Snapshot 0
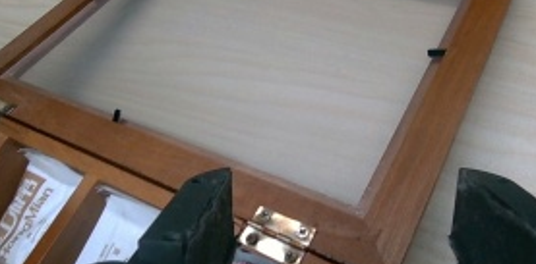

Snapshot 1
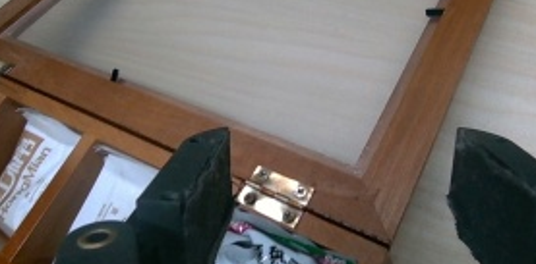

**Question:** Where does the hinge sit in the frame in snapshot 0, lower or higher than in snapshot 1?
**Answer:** lower

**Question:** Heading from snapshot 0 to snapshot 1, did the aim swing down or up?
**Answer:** down

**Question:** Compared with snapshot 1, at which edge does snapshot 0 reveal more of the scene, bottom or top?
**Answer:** top

